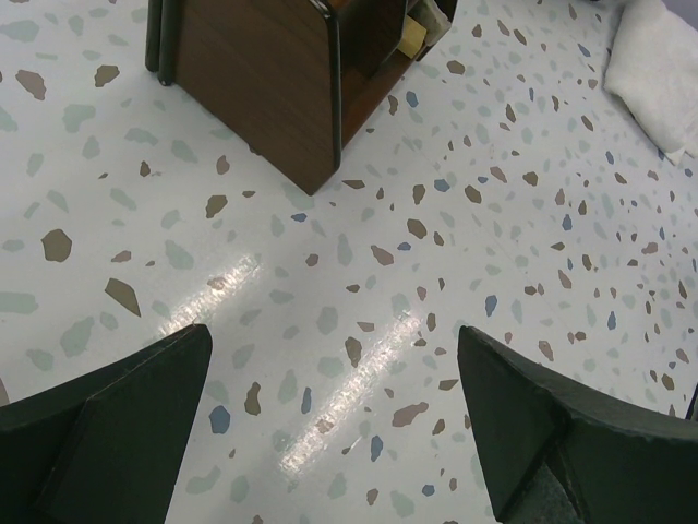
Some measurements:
Does the boxy dark brown wooden organiser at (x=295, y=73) lie closer than 30 cm to the tips of the claw?
Yes.

